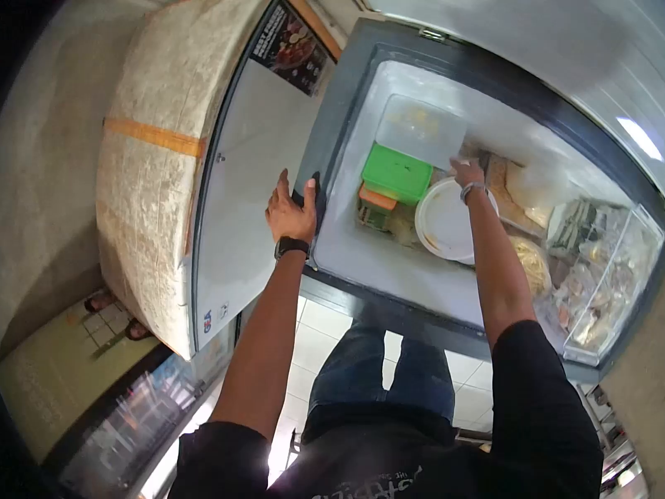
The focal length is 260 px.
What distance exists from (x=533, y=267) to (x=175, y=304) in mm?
1124

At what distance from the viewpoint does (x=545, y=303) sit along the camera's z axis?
1.998ft

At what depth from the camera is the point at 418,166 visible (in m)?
0.682

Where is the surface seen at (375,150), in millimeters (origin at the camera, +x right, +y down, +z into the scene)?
(119, -288, 700)

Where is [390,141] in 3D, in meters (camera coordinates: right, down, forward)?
(0.155, -0.304, 0.656)

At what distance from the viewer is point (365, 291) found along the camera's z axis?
543 mm

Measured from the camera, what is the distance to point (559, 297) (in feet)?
1.787

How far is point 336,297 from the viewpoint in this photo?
1.821 feet

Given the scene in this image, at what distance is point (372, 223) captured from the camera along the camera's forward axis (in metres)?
0.948

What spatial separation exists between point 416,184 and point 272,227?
47.2 cm

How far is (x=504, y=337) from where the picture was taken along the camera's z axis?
28.8 cm

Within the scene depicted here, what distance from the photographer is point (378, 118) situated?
63.8 cm

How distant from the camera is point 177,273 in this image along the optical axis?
563 mm

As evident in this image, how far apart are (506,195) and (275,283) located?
0.857 m

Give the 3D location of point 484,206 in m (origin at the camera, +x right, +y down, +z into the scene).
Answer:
(0.305, -0.089, 0.448)
